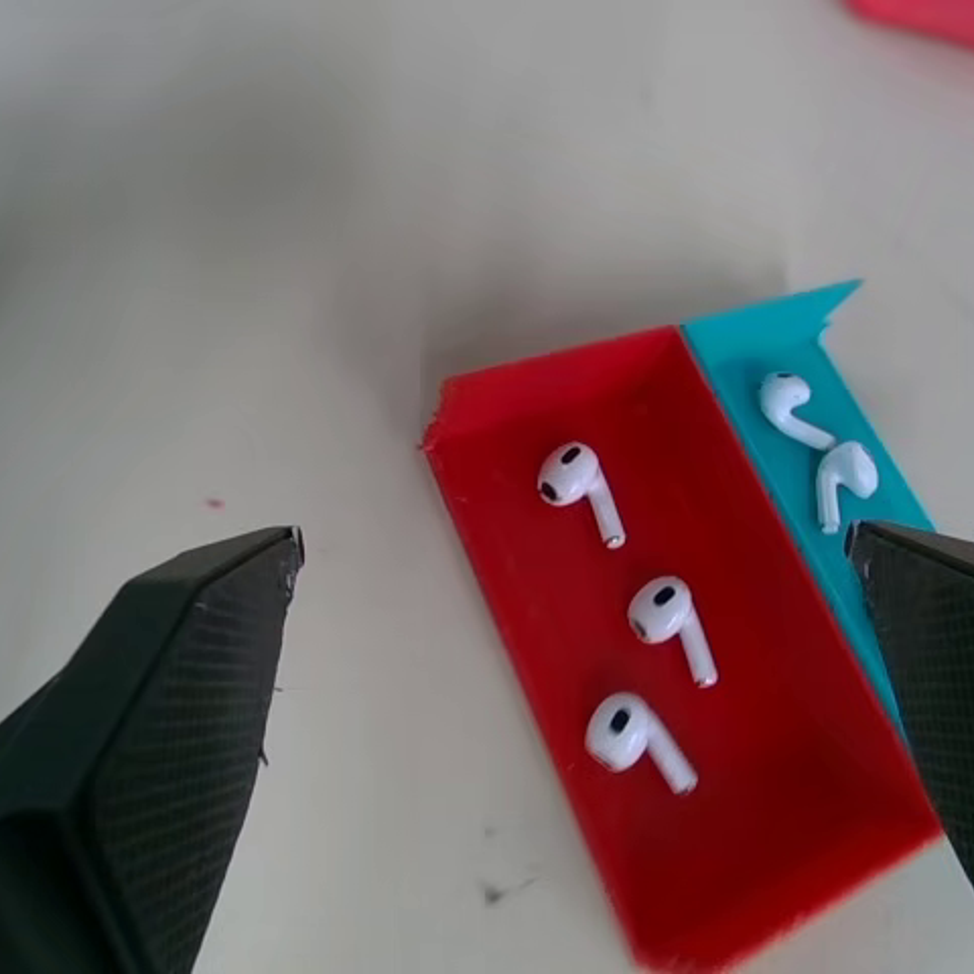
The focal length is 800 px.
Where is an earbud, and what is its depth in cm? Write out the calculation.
Location: (623, 729)
Opposite edges: (622, 770), (665, 727)
Size in the image = sqrt((665 - 622)^2 + (770 - 727)^2) = 61 px
Physical size: about 1.7 cm
Depth = focal length * physical size / size in the image = 800 * 1.7 / 61 = 22.3 cm
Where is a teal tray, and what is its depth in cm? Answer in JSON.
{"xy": [774, 335], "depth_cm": 28.9}
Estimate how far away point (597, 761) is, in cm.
22.8
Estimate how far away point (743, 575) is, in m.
0.26
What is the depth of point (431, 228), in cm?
29.3
